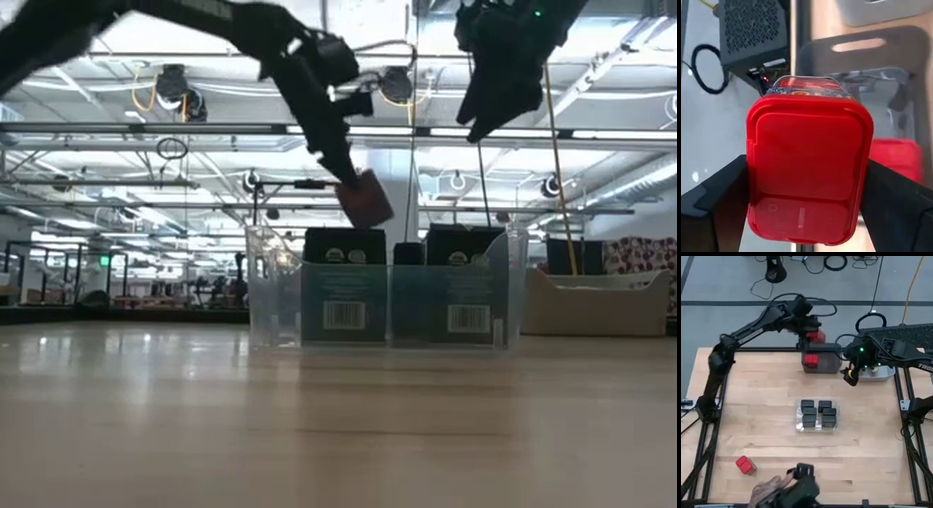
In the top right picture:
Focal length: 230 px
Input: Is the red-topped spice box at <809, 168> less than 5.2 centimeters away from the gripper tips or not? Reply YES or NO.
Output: YES
